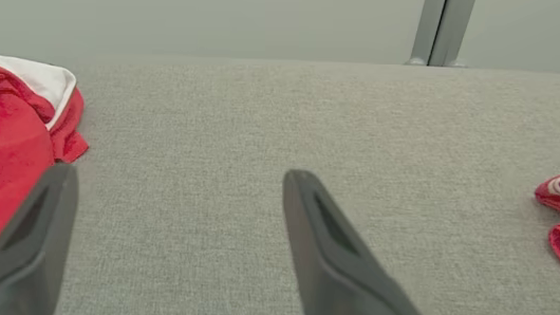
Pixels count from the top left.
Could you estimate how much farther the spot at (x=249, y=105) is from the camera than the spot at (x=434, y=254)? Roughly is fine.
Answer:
12 cm
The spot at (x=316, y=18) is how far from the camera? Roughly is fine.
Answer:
86 cm
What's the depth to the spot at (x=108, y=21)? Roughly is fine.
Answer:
82 cm
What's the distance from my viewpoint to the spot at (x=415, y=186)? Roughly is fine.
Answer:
34 cm
